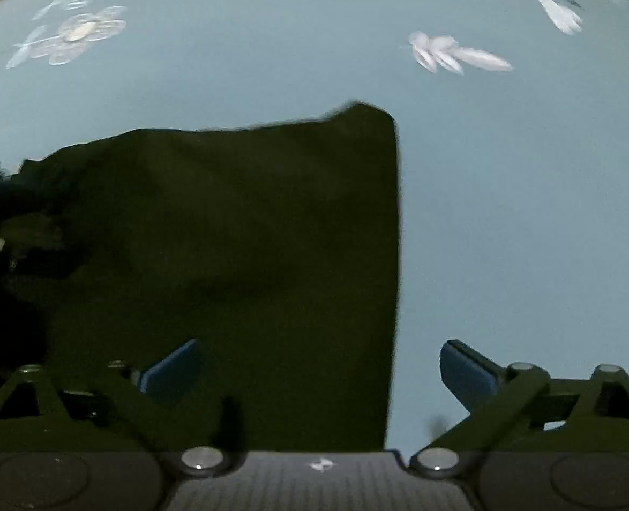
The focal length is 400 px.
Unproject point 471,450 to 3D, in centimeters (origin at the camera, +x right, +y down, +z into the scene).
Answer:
(2.6, 3.3, 5.8)

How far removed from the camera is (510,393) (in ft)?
0.249

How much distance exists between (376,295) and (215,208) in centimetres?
11.3

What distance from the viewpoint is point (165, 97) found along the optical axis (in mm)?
348

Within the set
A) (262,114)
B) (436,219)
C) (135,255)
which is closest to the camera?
(135,255)

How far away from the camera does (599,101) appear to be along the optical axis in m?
0.337

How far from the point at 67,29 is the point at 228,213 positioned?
551 millimetres

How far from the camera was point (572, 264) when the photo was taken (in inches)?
9.57

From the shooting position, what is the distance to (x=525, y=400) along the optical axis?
0.235 feet

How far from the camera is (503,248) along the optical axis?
9.92 inches

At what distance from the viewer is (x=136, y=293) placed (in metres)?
0.223

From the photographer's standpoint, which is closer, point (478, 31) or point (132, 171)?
point (132, 171)

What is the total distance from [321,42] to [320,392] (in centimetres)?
35.4

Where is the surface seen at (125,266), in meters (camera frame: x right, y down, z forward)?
(-0.119, 0.007, 0.230)

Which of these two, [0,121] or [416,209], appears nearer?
[416,209]

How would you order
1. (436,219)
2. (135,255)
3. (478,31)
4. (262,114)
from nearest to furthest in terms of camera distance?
(135,255) < (436,219) < (262,114) < (478,31)

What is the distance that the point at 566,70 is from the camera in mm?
364

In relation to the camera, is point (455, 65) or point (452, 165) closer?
point (452, 165)

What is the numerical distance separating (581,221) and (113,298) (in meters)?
0.340

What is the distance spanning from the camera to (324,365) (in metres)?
0.205

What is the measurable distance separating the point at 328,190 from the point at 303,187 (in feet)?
0.053

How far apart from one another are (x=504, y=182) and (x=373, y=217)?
0.119 meters

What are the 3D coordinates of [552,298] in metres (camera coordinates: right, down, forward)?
(0.159, 0.030, 0.232)
